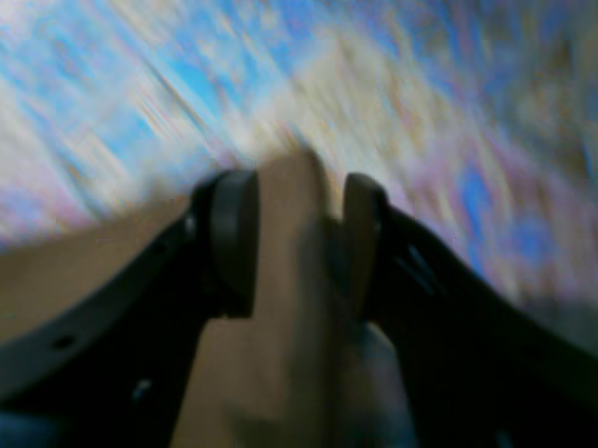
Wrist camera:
Please tell me the depth of pixel (314, 385) as seen from the camera.
A: 3.4in
B: 5.7in
B: 5.7in
Depth to the shirt near (282, 349), please.
A: 2.9in
B: 5.8in
B: 5.8in
Farther one, pixel (164, 135) or pixel (461, 128)?
A: pixel (461, 128)
B: pixel (164, 135)
B: pixel (164, 135)
the depth at pixel (474, 206)?
A: 1.0in
B: 5.9in
C: 3.3in
D: 1.8in
B: 5.9in
Am I right that pixel (15, 137) is closer to the camera than pixel (309, 379), or not?
A: Yes
B: No
B: No
Let me know whether pixel (313, 199) is farther from the camera than 3in.
A: Yes
B: No
A: Yes
What's the as-the-crow-flies distance from the shirt near (282, 349) to pixel (309, 379)?
0.7in.
